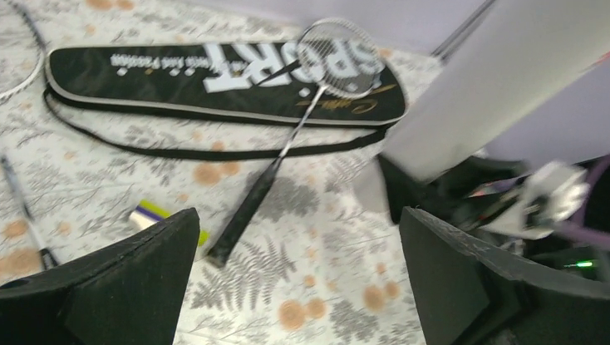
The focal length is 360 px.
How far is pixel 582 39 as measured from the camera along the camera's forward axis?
0.192m

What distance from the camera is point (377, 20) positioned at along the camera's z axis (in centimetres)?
87.5

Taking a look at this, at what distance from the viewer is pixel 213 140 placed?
1.872 feet

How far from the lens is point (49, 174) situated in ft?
1.448

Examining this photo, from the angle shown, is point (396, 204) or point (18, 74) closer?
point (396, 204)

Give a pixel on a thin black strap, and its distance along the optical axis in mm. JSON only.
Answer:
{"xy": [202, 155], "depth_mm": 548}

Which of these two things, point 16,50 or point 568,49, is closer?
point 568,49

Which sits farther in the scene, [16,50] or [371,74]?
[371,74]

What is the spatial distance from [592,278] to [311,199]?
0.389 metres

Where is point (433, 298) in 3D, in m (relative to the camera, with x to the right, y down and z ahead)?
(0.040, 0.039, 0.112)

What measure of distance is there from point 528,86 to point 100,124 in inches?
20.08

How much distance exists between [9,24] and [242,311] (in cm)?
52.2

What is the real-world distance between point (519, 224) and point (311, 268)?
31.8 cm

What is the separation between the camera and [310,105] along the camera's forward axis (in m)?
0.687

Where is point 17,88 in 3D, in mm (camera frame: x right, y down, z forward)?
(-378, -110, 464)

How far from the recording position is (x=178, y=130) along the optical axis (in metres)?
0.550

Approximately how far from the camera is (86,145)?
47.7 cm

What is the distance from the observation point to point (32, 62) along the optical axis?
49.6cm
